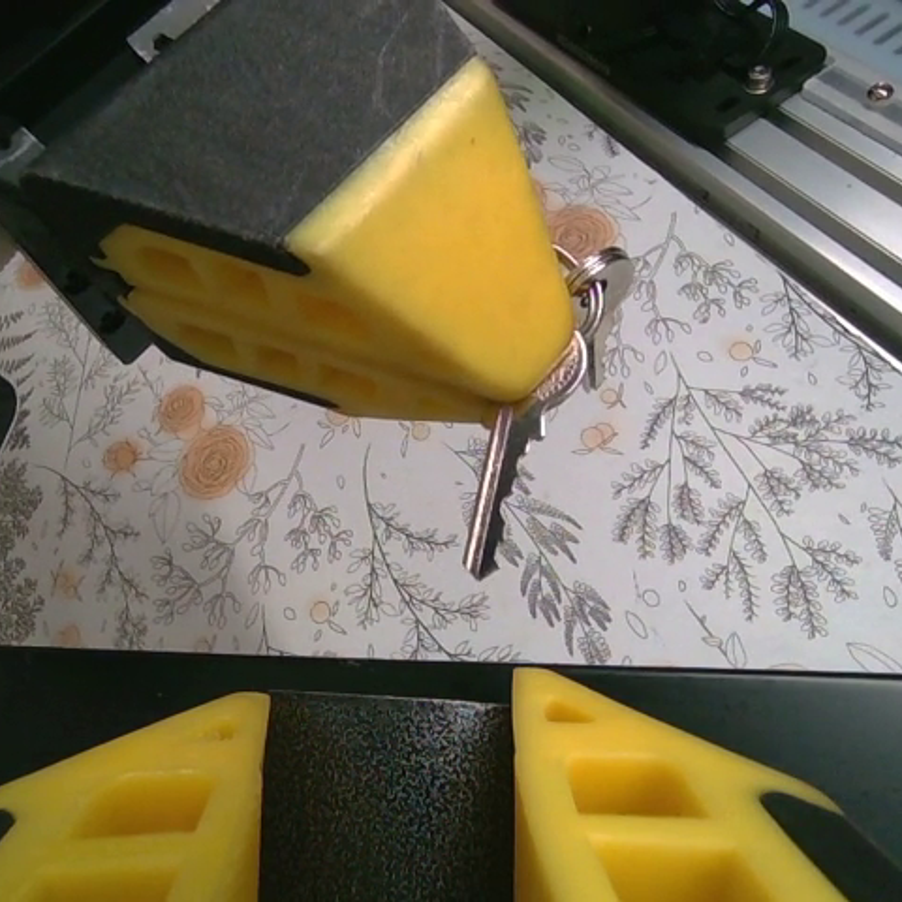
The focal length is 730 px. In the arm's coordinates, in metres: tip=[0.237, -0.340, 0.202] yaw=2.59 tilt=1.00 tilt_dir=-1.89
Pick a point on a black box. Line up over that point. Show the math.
Black box: pixel (382, 790)
Spot straight below the gripper: (383, 720)
Gap right in the picture ≈ 0.002 m
Gap up in the picture ≈ -0.009 m
Picture right, in the arm's axes = (cos(yaw), sin(yaw)) = (cos(2.59), sin(2.59)) = (-0.852, 0.524)
Picture up, in the arm's axes = (-sin(yaw), cos(yaw)) = (-0.524, -0.852)
Move = gap right × picture right + gap up × picture up = 0.002 × (-0.852, 0.524) + (-0.009) × (-0.524, -0.852) = (0.003, 0.009) m
Target = tip + move = (0.237, -0.340) + (0.003, 0.009) = (0.240, -0.331) m
Length of the move = √(0.003² + 0.009²) = 0.009 m
Lined up to begin with (within 0.02 m)? 0.009 < 0.02, so yes
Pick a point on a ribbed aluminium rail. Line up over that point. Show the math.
Ribbed aluminium rail: pixel (814, 132)
Spot straight below the gripper: (383, 720)
Gap right in the picture ≈ 0.149 m
Gap up in the picture ≈ 0.273 m
Picture right, in the arm's axes = (cos(yaw), sin(yaw)) = (cos(2.59), sin(2.59)) = (-0.852, 0.524)
Picture up, in the arm's axes = (-sin(yaw), cos(yaw)) = (-0.524, -0.852)
Move = gap right × picture right + gap up × picture up = 0.149 × (-0.852, 0.524) + 0.273 × (-0.524, -0.852) = (-0.270, -0.155) m
Target = tip + move = (0.237, -0.340) + (-0.270, -0.155) = (-0.033, -0.495) m
Length of the move = √((-0.270)² + (-0.155)²) = 0.311 m
Lined up to begin with (within 0.02 m)? 0.311 ≥ 0.02, so no
